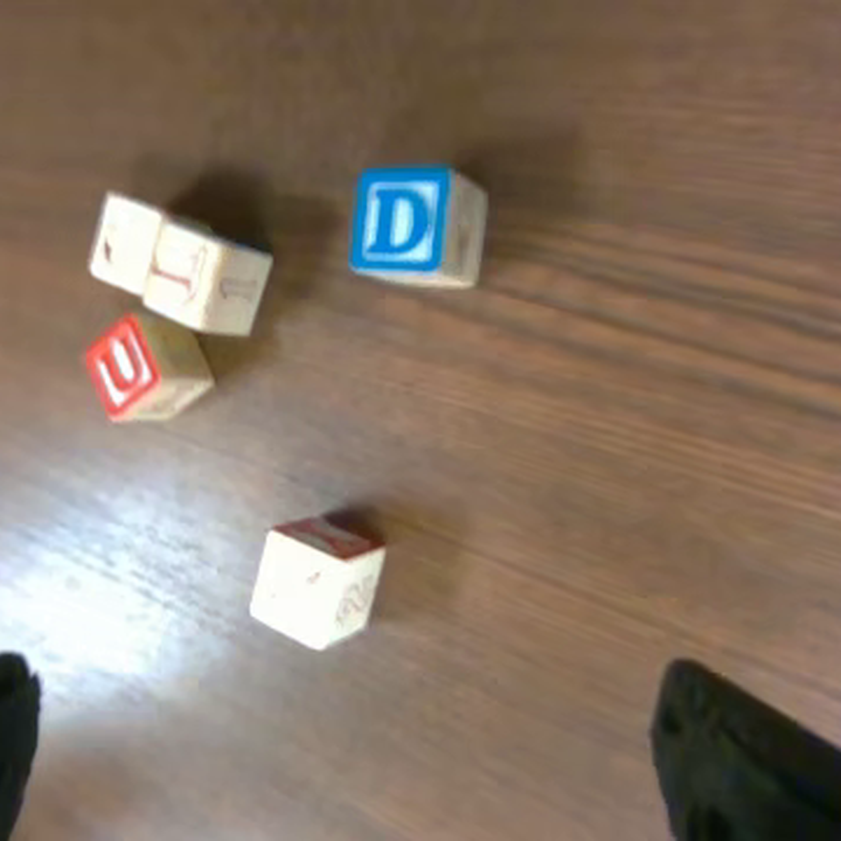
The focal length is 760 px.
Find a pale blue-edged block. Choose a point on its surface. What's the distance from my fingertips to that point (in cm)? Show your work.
Where the fingertips would meet: pixel (339, 697), depth ≈ 9.5 cm
Pale blue-edged block: pixel (409, 227), depth ≈ 21.9 cm
Forward = object depth - fingertip depth = 21.9 - 9.5 = 12.4 cm
Right of the fingertips ≈ 2.0 cm
Down from the fingertips ≈ -9.0 cm
Straight-line distance = √(forward² + right² + down²) = √(12.4² + 2.0² + (-9.0)²) = 15.5 cm
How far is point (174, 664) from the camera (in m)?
0.309
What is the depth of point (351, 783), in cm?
26.9
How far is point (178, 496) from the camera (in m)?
0.306
